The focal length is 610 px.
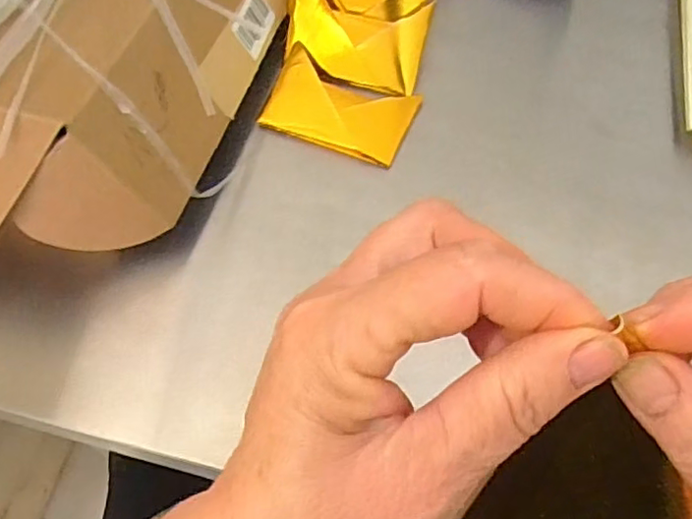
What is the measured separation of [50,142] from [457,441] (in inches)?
10.35

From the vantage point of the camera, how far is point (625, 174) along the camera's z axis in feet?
1.361

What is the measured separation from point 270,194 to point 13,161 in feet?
0.520

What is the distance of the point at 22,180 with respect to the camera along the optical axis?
31.1 centimetres

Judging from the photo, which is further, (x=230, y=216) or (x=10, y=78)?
(x=230, y=216)

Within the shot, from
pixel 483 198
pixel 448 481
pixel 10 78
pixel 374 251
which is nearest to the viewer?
pixel 448 481

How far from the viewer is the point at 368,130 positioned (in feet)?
1.407

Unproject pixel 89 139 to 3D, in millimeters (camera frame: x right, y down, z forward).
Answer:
(-134, -63, 317)

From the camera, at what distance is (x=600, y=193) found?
409 mm

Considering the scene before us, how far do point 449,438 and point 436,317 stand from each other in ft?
0.097

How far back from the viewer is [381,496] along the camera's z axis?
0.146 m

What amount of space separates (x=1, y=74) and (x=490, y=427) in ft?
1.016

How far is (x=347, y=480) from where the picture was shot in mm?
145

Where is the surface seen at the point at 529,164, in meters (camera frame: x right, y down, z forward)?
(0.128, -0.066, 0.424)

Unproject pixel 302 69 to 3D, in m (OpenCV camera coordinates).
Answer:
(-0.032, -0.139, 0.444)

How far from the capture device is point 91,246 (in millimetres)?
348

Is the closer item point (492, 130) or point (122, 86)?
point (122, 86)

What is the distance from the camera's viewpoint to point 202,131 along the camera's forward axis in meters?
0.382

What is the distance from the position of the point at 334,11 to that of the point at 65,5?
191mm

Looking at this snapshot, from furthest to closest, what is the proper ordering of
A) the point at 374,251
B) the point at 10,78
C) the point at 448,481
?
the point at 10,78
the point at 374,251
the point at 448,481

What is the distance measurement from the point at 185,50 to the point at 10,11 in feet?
0.304

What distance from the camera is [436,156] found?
42.4 centimetres

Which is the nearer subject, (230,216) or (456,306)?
(456,306)
